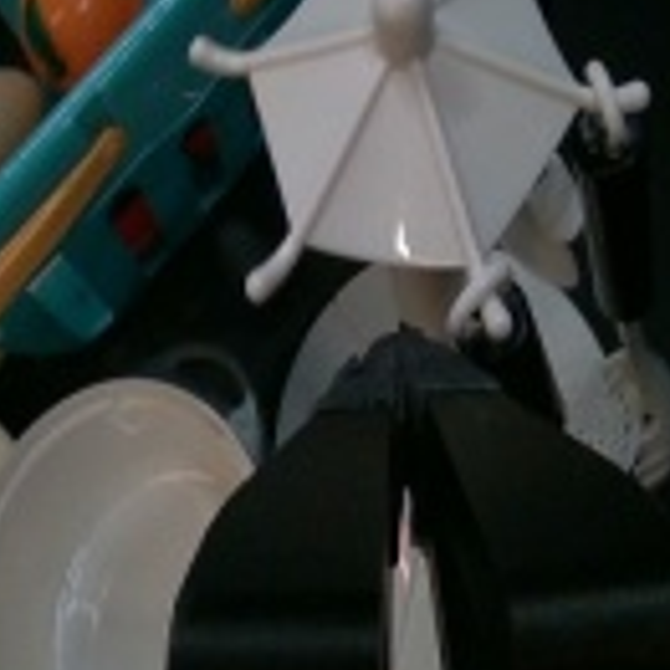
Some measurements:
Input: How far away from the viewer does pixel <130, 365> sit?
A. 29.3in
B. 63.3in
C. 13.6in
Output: C.
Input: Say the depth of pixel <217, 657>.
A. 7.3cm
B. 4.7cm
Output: A.
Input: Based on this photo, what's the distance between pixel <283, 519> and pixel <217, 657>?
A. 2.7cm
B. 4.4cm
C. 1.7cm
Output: C.
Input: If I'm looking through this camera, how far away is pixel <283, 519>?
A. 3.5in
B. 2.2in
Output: A.
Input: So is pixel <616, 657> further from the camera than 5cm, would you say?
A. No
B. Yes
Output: B.
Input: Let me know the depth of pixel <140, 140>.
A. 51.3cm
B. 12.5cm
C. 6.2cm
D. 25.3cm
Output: D.
